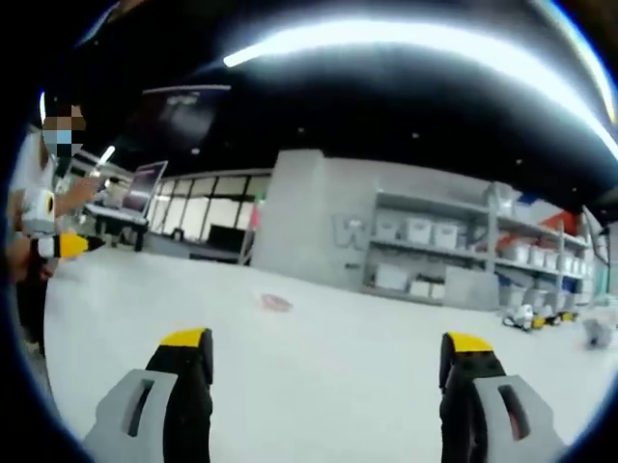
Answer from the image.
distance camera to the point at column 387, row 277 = 8 feet
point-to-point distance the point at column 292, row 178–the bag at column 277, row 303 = 10 feet
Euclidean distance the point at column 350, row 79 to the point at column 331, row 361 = 8 feet
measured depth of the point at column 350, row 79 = 6 feet
